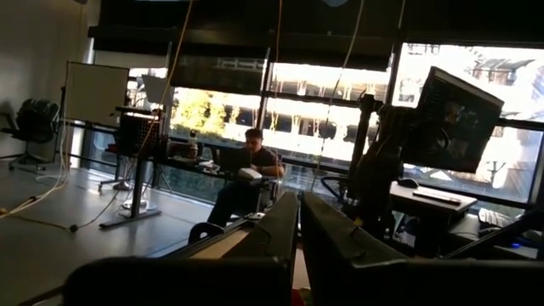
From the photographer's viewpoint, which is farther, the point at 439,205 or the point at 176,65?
the point at 176,65

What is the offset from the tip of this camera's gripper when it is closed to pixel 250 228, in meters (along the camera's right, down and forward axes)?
(-0.083, 0.199, 0.721)

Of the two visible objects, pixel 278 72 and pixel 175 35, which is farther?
pixel 175 35

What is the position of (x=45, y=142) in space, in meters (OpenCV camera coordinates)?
(-3.515, -0.209, 4.175)

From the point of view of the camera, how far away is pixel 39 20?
3.86m

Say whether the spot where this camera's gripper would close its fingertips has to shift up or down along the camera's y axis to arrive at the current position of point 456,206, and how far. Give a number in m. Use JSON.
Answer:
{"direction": "down", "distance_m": 0.163}

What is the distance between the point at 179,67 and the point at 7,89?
2342mm

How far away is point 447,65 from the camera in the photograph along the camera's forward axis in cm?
291.2

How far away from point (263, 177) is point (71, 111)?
2944mm

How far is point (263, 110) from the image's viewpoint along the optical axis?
140.70 inches

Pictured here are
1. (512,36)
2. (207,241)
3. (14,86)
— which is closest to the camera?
(207,241)

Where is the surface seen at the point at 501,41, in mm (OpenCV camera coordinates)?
(2268, -1149, 2725)

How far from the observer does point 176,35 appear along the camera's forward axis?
393.9 centimetres

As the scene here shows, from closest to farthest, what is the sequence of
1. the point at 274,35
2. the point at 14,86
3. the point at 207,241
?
the point at 207,241, the point at 274,35, the point at 14,86

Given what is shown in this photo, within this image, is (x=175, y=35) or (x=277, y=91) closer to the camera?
(x=277, y=91)

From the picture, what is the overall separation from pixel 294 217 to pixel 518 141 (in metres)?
3.60

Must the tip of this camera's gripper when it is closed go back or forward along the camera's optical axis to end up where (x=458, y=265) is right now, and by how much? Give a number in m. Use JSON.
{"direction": "back", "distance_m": 0.074}

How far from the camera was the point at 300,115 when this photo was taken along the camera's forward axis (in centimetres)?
344.1

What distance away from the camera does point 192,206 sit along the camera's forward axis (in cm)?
378.9

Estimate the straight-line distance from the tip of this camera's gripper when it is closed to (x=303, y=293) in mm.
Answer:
358

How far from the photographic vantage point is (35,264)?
1941 millimetres

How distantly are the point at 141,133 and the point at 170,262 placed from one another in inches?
107.66

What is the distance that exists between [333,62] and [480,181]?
6.716ft

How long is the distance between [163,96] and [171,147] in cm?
126.6

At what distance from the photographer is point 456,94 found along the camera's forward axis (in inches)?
39.12

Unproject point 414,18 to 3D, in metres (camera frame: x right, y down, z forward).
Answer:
(1.530, -1.507, 2.981)

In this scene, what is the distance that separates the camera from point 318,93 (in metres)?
3.37
